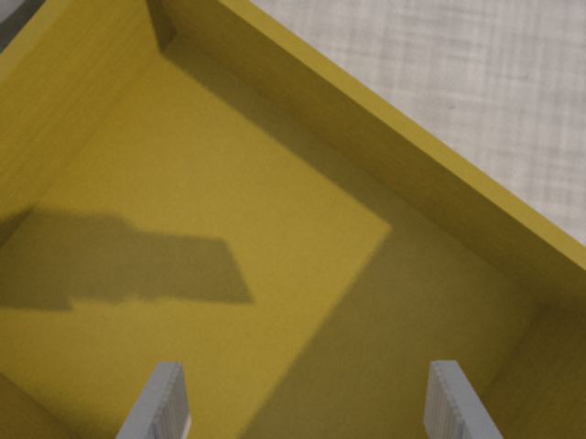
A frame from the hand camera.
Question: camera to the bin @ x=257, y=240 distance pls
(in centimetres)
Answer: The camera is 17.7 cm from the bin @ x=257, y=240.

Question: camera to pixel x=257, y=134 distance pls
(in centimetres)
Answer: The camera is 18.1 cm from pixel x=257, y=134.

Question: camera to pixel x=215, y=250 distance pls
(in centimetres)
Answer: The camera is 17.6 cm from pixel x=215, y=250.

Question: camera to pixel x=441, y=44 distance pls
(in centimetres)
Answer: The camera is 18.9 cm from pixel x=441, y=44.

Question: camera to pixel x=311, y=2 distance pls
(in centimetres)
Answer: The camera is 18.9 cm from pixel x=311, y=2.

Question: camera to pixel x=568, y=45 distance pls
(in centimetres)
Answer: The camera is 19.0 cm from pixel x=568, y=45.

